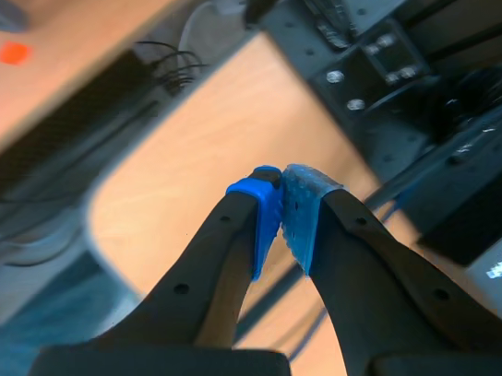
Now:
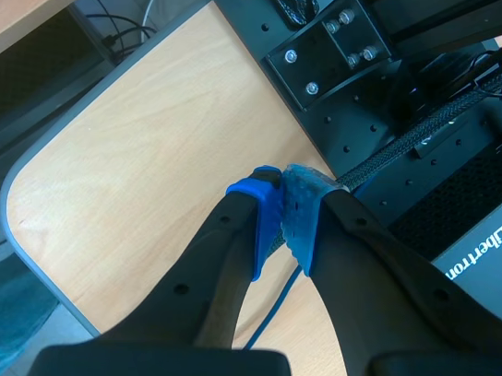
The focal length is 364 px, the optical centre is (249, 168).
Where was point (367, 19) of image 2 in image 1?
[404, 43]
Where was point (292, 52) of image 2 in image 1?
[334, 73]
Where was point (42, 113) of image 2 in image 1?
[104, 135]
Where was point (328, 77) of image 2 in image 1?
[368, 94]
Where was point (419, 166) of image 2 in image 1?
[459, 172]
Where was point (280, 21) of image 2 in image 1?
[323, 46]
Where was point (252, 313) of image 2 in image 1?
[305, 312]
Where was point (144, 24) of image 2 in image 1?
[181, 48]
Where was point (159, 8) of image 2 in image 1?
[194, 33]
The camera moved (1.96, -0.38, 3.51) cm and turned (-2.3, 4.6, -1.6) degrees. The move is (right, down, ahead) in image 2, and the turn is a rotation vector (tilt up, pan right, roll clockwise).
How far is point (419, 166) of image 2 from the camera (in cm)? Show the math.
Same point in image 1: (459, 172)
Lens distortion: small
With the camera's turn undone = (459, 172) rotated by (2.3, -4.6, 1.6) degrees = (422, 163)
Parallax in x = 422 - 419 = 3 px, too small to triangulate
Estimated depth ~ 32.3 cm
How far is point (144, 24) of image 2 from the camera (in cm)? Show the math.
Same point in image 1: (181, 48)
Lens distortion: small
With the camera's turn undone = (181, 48) rotated by (2.3, -4.6, 1.6) degrees = (153, 27)
Parallax in x = 153 - 144 = 9 px, too small to triangulate
Estimated depth ~ 111.6 cm
